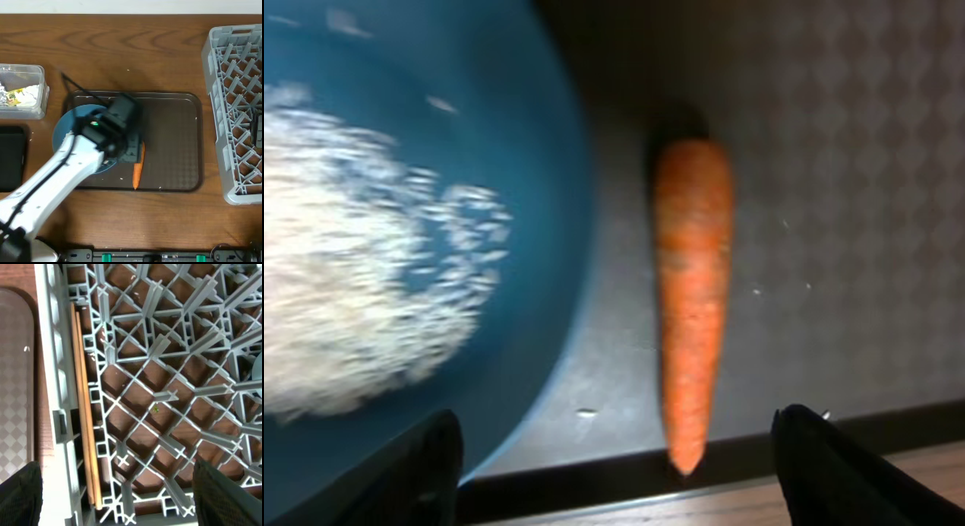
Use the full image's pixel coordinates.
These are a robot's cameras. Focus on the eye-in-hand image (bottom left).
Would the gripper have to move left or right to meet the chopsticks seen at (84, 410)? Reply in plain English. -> That's left.
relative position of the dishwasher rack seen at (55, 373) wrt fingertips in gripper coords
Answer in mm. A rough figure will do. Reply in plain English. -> 57 mm to the left, 0 mm up and 127 mm forward in the hand's frame.
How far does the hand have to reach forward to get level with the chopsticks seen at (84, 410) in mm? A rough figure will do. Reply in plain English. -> 176 mm more.
